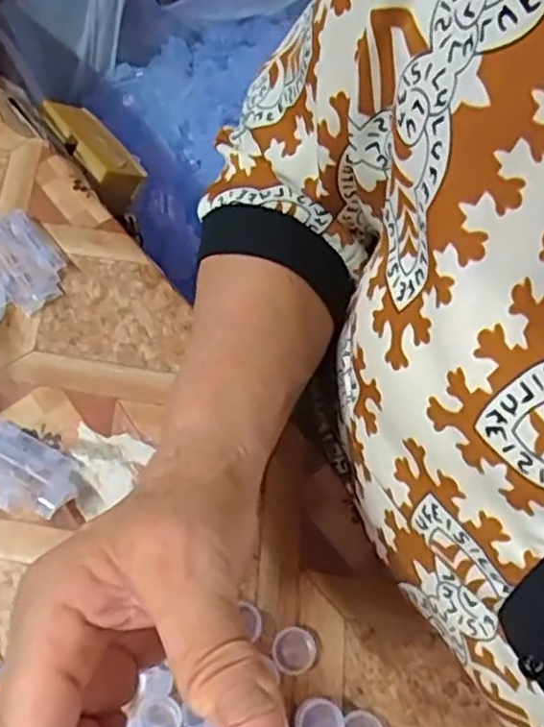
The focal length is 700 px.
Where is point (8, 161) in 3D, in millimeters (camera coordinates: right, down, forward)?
(-171, -131, 452)

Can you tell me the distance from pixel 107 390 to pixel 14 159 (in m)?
0.17

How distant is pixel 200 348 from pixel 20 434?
0.12 meters

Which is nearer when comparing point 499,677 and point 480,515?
point 480,515

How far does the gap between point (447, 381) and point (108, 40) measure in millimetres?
932

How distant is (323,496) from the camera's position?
0.37 m

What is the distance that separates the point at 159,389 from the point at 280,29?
92.0 centimetres

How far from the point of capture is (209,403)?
0.957 feet

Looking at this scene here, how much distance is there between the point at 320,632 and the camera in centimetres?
34.6

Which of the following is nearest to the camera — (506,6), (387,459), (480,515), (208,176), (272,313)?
(506,6)

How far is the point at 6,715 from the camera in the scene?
8.13 inches

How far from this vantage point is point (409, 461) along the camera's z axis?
0.878ft

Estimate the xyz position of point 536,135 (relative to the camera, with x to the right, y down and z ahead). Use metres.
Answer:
(0.079, -0.068, 0.205)

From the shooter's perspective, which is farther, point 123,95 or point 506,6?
point 123,95

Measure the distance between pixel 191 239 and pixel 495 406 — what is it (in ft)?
2.36

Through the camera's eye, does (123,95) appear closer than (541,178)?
No

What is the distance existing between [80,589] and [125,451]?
0.16 meters

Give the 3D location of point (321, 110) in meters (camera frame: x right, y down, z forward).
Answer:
(0.021, -0.109, 0.298)

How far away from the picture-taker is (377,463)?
286 millimetres

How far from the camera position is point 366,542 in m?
0.36

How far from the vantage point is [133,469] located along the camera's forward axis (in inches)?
14.85

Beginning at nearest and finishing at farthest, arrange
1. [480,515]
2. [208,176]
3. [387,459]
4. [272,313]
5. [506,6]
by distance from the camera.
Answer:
[506,6] → [480,515] → [387,459] → [272,313] → [208,176]

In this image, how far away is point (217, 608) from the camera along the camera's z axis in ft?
0.71
